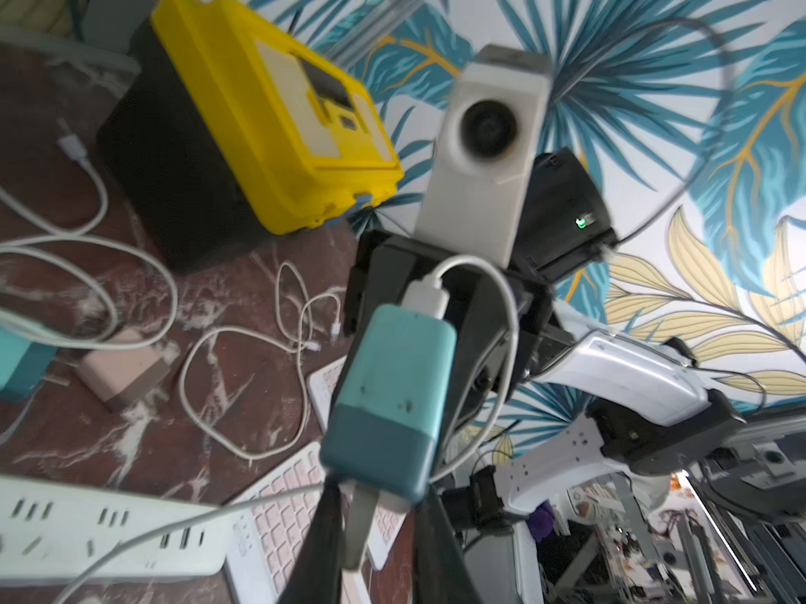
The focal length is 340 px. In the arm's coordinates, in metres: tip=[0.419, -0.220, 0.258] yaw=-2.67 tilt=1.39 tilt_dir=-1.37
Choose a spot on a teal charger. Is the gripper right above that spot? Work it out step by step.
Teal charger: at (379, 443)
Going straight down, the gripper lands at: (44, 571)
Error right in the image ~ -0.020 m (measured in the arm's xy plane; from this camera angle, the point appears right of the landing spot)
Error up in the image ~ 0.002 m
Image right, in the arm's axes = (cos(yaw), sin(yaw)) = (cos(-2.67), sin(-2.67)) = (-0.891, -0.454)
Image up, in the arm's axes = (-sin(yaw), cos(yaw)) = (0.454, -0.891)
Move = error right * image right + error up * image up = -0.020 * (-0.891, -0.454) + 0.002 * (0.454, -0.891) = (0.019, 0.007) m
New position = tip + move = (0.419, -0.220) + (0.019, 0.007) = (0.438, -0.213) m
Distance to move = sqrt(0.019**2 + 0.007**2) = 0.02025 m
Lined up (within 0.02 m)? 0.02025 >= 0.02, so no
